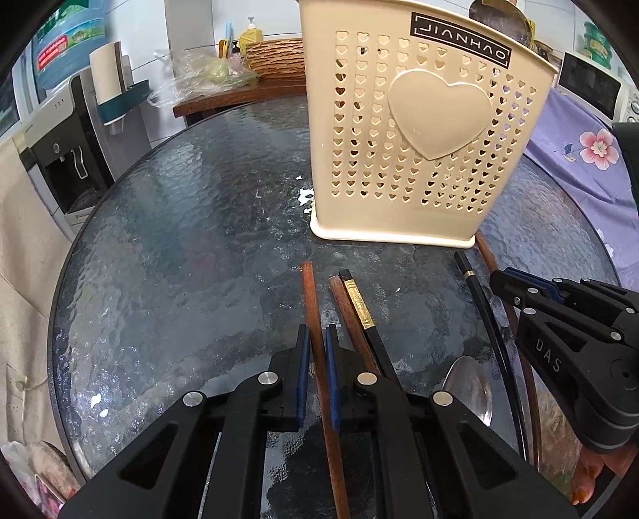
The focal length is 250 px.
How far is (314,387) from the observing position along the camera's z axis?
11.6cm

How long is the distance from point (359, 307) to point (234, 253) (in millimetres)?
95

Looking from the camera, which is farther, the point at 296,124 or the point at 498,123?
the point at 296,124

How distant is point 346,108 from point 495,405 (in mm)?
180

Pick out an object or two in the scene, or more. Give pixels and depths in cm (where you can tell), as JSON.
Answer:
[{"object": "round glass table", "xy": [179, 248]}, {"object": "cream utensil holder", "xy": [423, 132], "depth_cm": 10.2}, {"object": "brown wooden chopstick", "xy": [309, 295], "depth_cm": 14.3}, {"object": "metal spoon", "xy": [469, 387], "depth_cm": 9.2}, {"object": "water dispenser", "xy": [67, 144]}, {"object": "gold band", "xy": [359, 303]}]

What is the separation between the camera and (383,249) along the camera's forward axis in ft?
0.555

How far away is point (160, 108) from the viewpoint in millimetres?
546

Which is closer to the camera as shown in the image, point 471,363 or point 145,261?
point 471,363

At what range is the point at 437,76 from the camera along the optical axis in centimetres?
7.5

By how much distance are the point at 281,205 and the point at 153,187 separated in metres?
0.175

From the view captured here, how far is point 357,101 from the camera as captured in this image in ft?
0.307

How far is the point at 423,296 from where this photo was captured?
146 millimetres

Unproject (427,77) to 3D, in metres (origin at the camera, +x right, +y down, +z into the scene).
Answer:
(0.049, -0.086, 0.077)

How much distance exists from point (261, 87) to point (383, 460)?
0.754 m

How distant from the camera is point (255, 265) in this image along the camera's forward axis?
6.33 inches

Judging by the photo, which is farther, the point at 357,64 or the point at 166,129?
the point at 166,129

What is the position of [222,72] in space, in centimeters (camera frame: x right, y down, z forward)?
(-29.3, -59.4, 51.8)

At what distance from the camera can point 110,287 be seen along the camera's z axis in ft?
0.485
